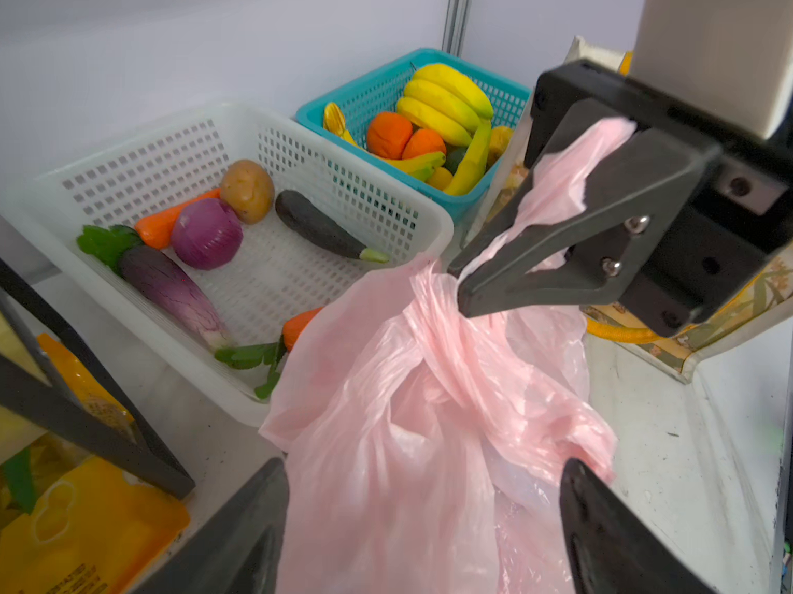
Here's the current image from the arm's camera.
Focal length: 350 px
- Judged from the camera's view, is the sentence 'the onion located at (207, 234) is not on the gripper's right' false or true?
- true
- Is there more horizontal room between the onion located at (207, 234) and the left edge of the photo than between it and the right edge?
- no
